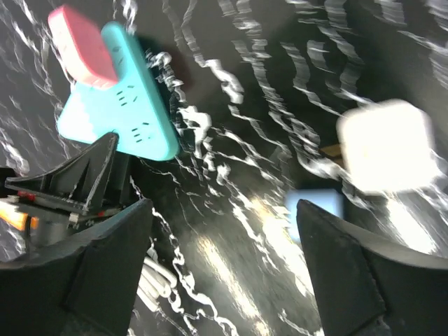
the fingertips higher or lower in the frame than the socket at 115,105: Lower
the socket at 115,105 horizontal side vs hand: Left
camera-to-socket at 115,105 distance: 0.290 metres
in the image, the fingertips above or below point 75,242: Above
